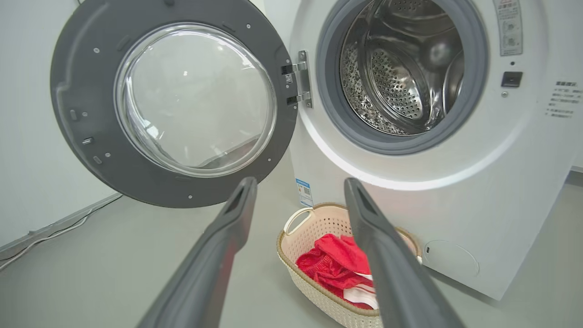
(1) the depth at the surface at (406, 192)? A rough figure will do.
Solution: Around 46 centimetres.
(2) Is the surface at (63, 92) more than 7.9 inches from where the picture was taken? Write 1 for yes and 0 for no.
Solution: 1
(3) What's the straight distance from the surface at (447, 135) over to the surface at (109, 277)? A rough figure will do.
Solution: Around 100 centimetres.
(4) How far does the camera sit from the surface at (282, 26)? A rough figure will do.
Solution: Around 49 centimetres.
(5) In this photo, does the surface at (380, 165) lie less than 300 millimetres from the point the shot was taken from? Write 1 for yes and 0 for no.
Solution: 0
